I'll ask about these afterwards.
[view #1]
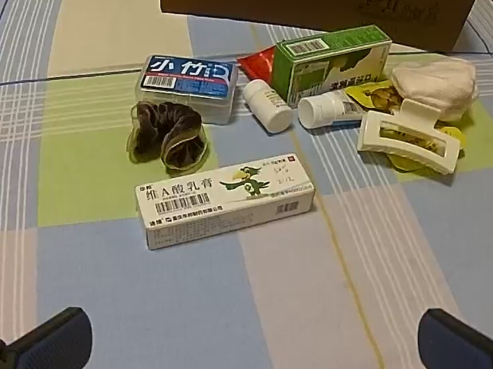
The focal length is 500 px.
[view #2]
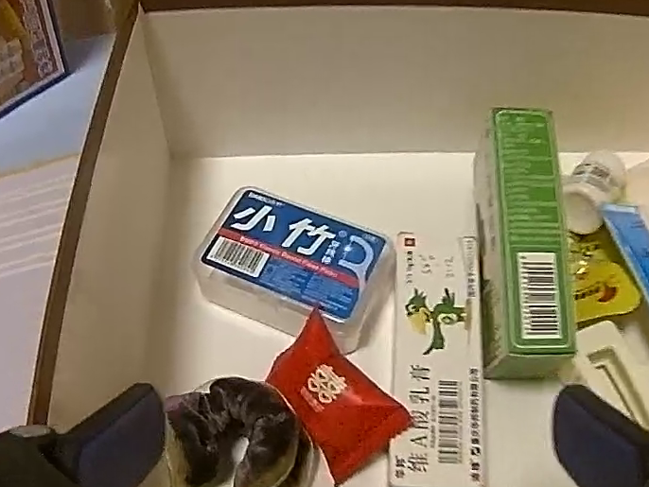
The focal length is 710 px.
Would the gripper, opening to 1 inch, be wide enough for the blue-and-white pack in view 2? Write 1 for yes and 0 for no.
0
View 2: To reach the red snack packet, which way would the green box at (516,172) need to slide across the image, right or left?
left
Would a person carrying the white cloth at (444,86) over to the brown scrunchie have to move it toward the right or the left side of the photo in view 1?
left
